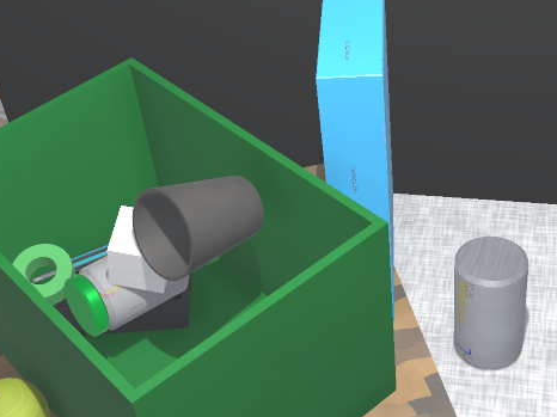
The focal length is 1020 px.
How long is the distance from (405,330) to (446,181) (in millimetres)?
474

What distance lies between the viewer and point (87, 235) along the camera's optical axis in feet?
3.739

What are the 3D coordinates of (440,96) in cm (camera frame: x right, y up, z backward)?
(21.8, 15.1, -137.6)

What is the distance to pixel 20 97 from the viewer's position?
1549 mm

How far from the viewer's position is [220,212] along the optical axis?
2.920 ft

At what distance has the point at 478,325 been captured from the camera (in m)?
0.955

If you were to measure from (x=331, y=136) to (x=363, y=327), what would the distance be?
170 millimetres

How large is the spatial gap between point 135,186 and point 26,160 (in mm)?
155

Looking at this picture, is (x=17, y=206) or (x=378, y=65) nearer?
(x=378, y=65)

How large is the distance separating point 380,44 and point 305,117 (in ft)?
1.874

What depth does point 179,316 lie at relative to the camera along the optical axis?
1.058 meters

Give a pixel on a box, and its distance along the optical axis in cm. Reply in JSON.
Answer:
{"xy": [356, 90], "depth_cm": 86.2}

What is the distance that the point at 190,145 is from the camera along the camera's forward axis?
1049 millimetres

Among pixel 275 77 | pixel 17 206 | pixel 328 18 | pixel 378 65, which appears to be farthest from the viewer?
pixel 275 77

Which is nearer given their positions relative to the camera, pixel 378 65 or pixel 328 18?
pixel 378 65

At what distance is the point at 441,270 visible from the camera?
110.1 cm

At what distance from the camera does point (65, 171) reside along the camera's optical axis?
1.075 metres

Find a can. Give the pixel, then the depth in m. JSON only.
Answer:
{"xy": [489, 301], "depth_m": 0.929}

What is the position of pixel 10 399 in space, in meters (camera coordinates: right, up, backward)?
(-0.249, -0.177, -0.937)

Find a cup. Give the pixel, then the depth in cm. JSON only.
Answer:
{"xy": [207, 220], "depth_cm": 87.6}
